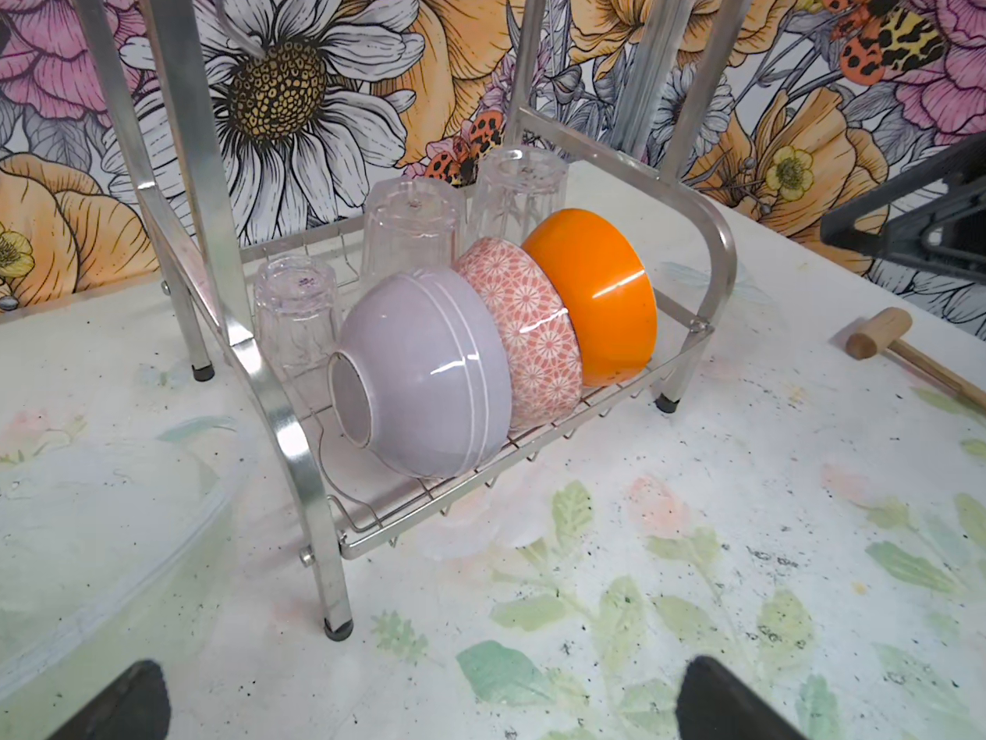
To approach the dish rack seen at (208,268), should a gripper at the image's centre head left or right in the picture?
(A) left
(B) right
(A)
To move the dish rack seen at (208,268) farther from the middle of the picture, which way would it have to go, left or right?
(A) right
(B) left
(B)
